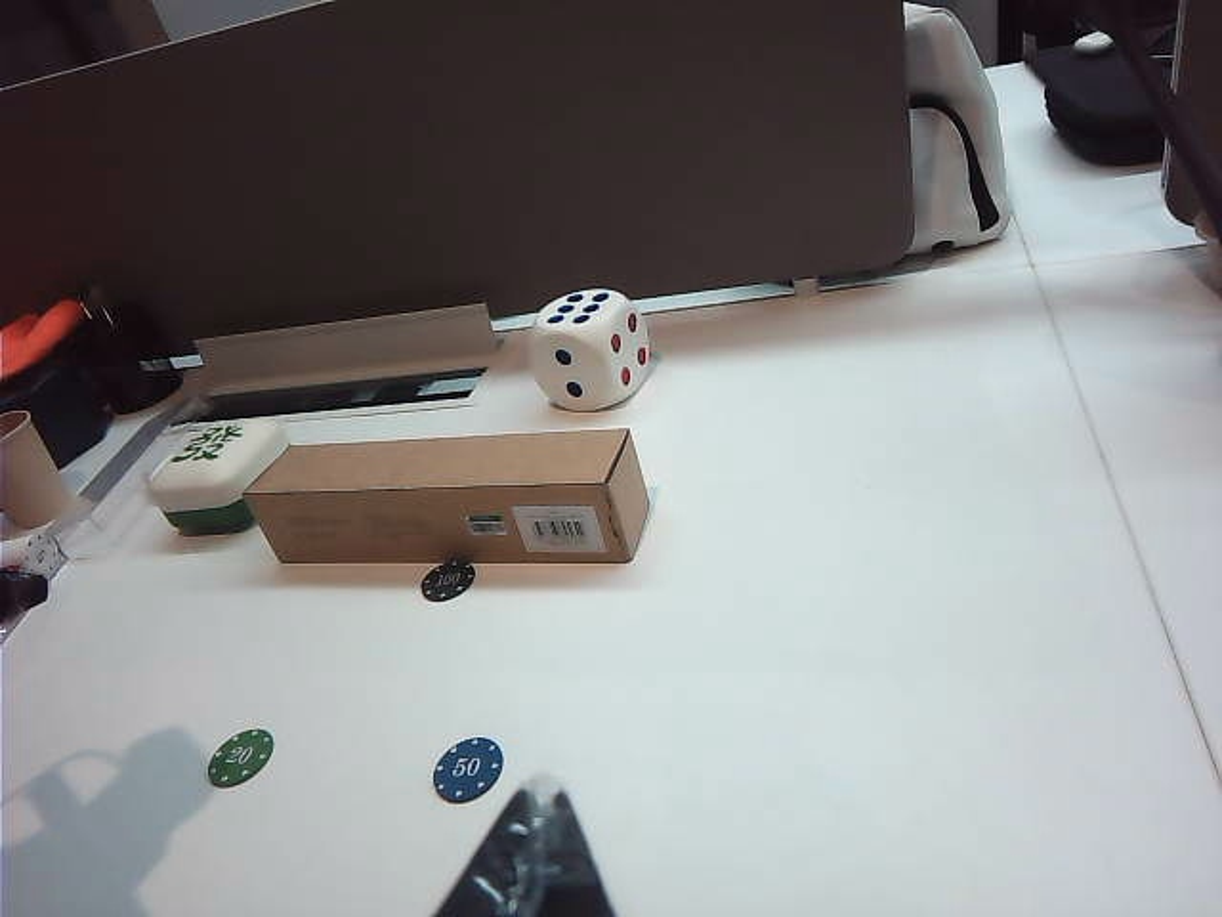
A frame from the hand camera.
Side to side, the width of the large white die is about 107 mm.
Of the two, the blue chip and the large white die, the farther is the large white die.
